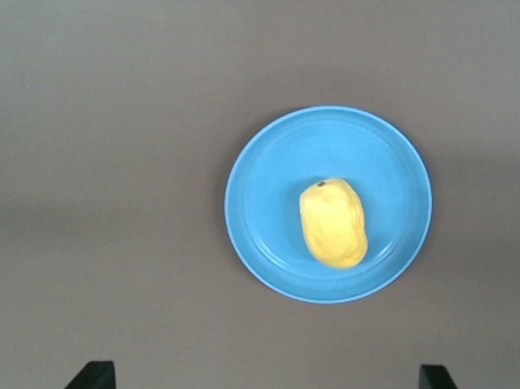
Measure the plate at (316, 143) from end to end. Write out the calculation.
True size ≈ 19.5 cm
Edge pixels: (226, 204), (431, 204)
Apparent size = 431 − 226 = 205 px
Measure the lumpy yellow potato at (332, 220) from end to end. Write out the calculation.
True size ≈ 8.4 cm
Edge pixels: (326, 180), (341, 268)
Apparent size = √((341 − 326)² + (268 − 180)²) = 89 px
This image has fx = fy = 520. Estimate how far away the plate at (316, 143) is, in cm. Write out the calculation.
Depth = focal length × true size ÷ apparent size = 520 × 19.5 ÷ 205 = 49.5 cm
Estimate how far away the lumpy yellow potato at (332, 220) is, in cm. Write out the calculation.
Depth = focal length × true size ÷ apparent size = 520 × 8.4 ÷ 89 = 49.1 cm
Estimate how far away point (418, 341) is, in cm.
55.2
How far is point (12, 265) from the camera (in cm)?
52.3
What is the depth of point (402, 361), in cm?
55.8
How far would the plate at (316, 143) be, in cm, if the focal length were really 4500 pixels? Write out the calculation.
Depth = focal length × true size ÷ apparent size = 4500 × 19.5 ÷ 205 = 428.0 cm
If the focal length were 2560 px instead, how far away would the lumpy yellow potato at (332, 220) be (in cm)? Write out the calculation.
Depth = focal length × true size ÷ apparent size = 2560 × 8.4 ÷ 89 = 241.6 cm
